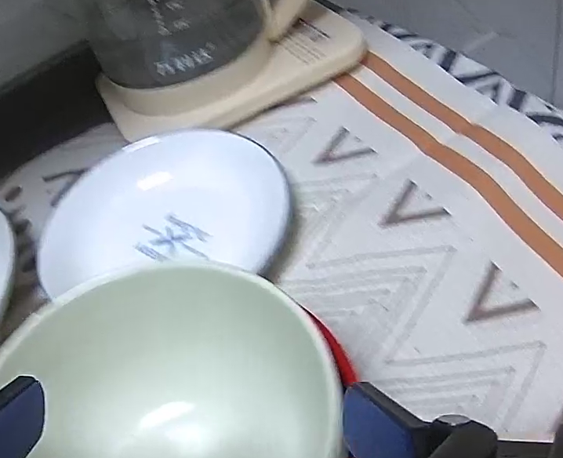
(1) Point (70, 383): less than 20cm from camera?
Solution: no
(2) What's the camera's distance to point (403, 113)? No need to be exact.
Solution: 44cm
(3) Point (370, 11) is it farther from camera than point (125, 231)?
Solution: yes
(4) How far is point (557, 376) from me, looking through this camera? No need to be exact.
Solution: 28cm
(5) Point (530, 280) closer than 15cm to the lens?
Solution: no
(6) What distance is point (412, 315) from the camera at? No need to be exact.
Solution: 32cm
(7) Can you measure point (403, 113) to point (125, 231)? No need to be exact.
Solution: 23cm
